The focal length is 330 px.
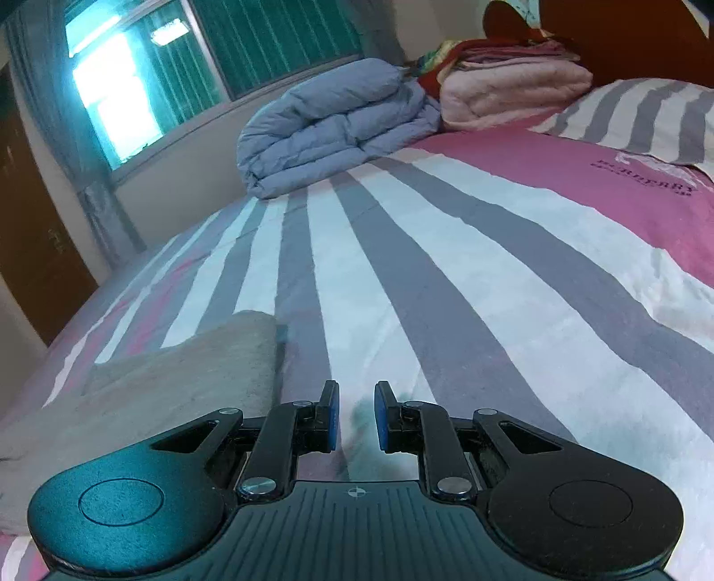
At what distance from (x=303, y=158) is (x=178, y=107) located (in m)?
1.544

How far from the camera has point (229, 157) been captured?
4.844 feet

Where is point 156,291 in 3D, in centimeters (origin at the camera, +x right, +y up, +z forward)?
(-39.0, 3.0, 55.1)

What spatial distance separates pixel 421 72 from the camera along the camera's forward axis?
2.392 feet

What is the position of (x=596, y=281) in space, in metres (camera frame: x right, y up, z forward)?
(0.161, 0.017, 0.183)

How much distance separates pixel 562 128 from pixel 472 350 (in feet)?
1.905

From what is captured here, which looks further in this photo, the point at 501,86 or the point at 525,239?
the point at 501,86

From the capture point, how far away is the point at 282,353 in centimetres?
25.0

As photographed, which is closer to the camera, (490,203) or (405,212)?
(490,203)

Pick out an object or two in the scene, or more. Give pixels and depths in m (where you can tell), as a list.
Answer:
- pants (177, 370)
- sheet (445, 268): 0.260 m
- striped pillow (643, 115)
- window (213, 57)
- folded blue duvet (330, 129): 0.752 m

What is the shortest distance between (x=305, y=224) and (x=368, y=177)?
0.181 metres

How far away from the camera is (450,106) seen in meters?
0.710

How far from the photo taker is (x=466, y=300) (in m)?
0.221

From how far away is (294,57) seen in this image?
1358mm

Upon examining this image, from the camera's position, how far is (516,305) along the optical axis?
0.648 ft

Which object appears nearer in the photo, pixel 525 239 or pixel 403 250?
pixel 525 239

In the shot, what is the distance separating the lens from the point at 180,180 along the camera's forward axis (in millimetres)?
1457

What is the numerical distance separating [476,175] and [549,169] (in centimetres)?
10.6
